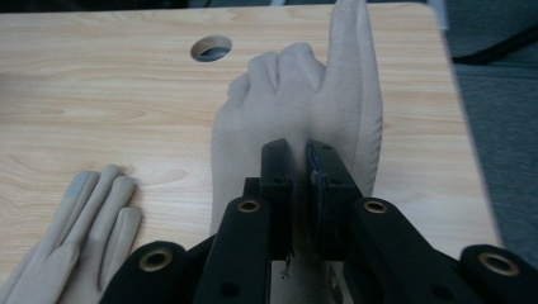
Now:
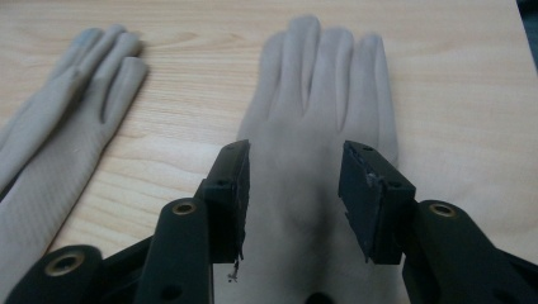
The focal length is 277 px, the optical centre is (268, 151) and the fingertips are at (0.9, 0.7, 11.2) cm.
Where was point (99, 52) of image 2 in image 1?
[95, 206]
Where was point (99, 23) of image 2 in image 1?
[94, 153]
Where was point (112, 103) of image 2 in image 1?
[108, 264]
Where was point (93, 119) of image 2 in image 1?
[90, 290]
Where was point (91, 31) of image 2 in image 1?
[87, 175]
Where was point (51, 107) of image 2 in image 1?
[51, 293]
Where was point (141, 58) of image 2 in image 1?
[135, 204]
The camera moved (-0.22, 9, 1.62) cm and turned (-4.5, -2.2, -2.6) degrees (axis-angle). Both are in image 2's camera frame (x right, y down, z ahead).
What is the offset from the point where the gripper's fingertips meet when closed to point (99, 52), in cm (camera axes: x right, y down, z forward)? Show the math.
In image 1: (95, 206)
Lens distortion: small
With the camera's turn undone = (95, 206) rotated by (4.5, 2.2, 2.6) degrees = (110, 175)
Disparity in y = 175 - 52 = 123 px
Pixels from centre = 175 - 151 = 24 px
Depth = (focal length · move down - pixels from centre · move ahead) / disparity = (277 · 9 - 24 · 1.62) / 123 = (2493 - 38.88) / 123 = 2454.12 / 123 = 20.0 cm
Right of the camera ≈ -12.4 cm
Down from the camera ≈ -7.2 cm
Offset = (right, down, depth) - fingertips = (-12.4, -7.2, 20.0) - (0.9, 0.7, 11.2) = (-13.3, -7.9, 8.8) cm
Would closing now pinch that exact spot? no
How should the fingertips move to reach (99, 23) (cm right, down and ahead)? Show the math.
In image 1: (94, 153)
Lens distortion: small
With the camera's turn undone = (94, 153) rotated by (4.5, 2.2, 2.6) degrees = (108, 124)
Disparity in y = 124 - 23 = 101 px
Pixels from centre = 124 - 151 = -27 px
Depth = (focal length · move down - pixels from centre · move ahead) / disparity = (277 · 9 - (-27) · 1.62) / 101 = (2493 - (-43.74)) / 101 = 2536.74 / 101 = 25.1 cm
Right of the camera ≈ -15.5 cm
Down from the camera ≈ -11.7 cm
Offset = (right, down, depth) - fingertips = (-15.5, -11.7, 25.1) - (0.9, 0.7, 11.2) = (-16.4, -12.4, 13.9) cm
Would closing now pinch that exact spot? no
